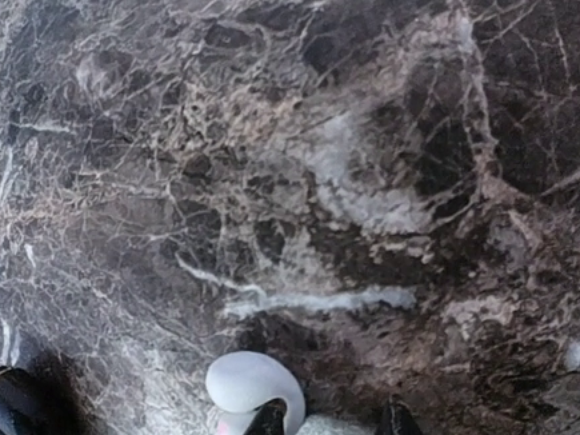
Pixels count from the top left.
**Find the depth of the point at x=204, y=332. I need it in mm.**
I'd say 115mm.

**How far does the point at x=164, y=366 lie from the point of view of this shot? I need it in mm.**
Looks like 122mm.

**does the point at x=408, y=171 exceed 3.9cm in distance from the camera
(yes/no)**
yes

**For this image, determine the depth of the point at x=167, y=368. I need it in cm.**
I'd estimate 12cm.

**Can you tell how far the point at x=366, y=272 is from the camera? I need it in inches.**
It's roughly 4in from the lens.

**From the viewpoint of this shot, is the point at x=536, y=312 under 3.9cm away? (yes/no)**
no

